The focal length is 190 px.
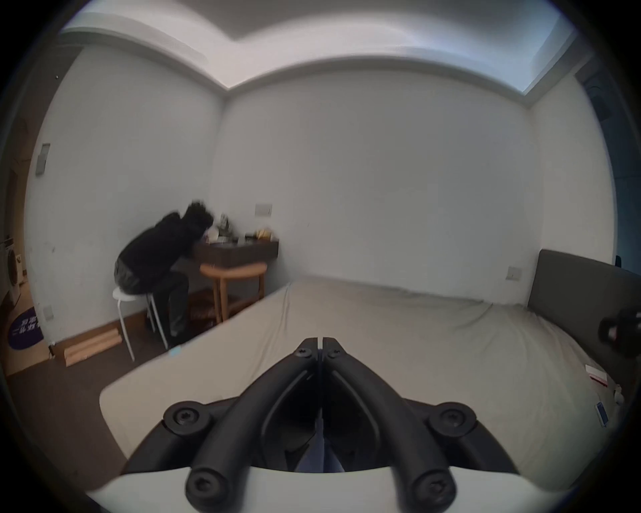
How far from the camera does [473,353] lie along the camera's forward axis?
0.552 meters

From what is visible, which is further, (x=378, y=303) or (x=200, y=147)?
(x=200, y=147)

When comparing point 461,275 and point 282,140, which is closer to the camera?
point 461,275

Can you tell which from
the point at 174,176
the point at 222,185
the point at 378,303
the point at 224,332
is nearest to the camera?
the point at 224,332

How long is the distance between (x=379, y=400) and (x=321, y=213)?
142.8 centimetres

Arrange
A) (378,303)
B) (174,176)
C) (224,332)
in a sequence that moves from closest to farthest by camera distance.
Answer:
(224,332), (378,303), (174,176)

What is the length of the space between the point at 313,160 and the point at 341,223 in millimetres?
554

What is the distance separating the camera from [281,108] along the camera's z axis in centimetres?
138.2

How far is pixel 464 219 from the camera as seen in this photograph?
3.621 feet

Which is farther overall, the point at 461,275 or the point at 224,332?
the point at 461,275

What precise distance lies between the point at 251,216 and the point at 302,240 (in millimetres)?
557

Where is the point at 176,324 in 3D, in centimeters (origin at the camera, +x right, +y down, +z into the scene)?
(-106.5, 49.8, 108.2)

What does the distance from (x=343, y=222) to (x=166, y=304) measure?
148.5 centimetres

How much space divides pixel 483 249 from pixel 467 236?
0.595 feet

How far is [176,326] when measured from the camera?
3.539 ft

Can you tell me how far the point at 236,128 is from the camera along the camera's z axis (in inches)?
61.41

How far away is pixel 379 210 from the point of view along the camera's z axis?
1293mm

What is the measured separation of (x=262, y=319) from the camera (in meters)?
0.782

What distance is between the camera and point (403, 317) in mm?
891

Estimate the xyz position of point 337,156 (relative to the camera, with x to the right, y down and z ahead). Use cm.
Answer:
(12.9, -77.3, 131.9)

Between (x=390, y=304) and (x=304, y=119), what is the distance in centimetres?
158.3

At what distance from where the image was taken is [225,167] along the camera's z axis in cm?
166.1

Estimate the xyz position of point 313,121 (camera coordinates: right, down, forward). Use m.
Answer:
(-0.060, -1.137, 1.320)
